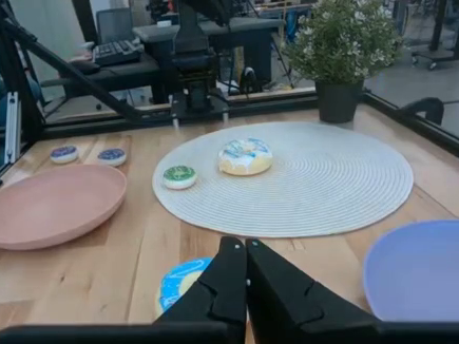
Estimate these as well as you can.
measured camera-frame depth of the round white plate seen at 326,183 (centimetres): 46.2
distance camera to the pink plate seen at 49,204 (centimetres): 48.2
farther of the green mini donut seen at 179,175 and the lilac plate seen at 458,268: green mini donut
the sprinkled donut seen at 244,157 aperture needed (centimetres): 8.1
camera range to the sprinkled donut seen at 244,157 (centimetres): 50.6
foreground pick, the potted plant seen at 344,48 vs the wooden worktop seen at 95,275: wooden worktop
